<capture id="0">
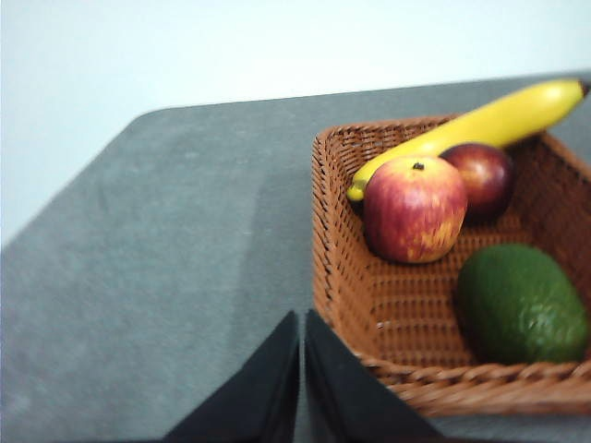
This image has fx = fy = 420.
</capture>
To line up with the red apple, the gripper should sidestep right.
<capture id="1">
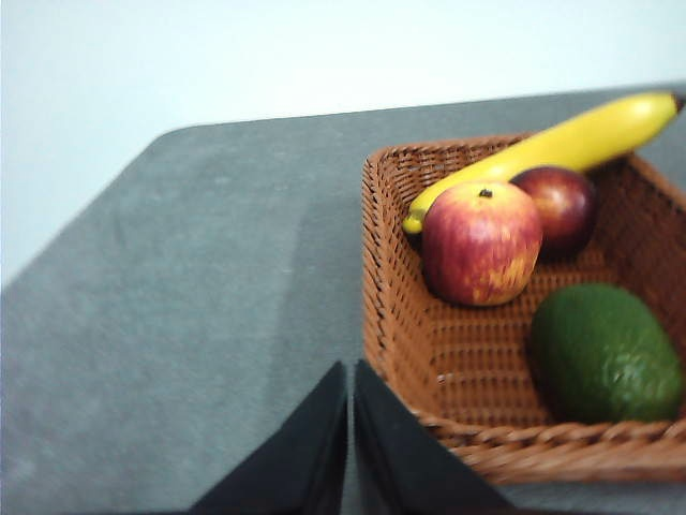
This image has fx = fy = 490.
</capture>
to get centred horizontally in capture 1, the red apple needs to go left.
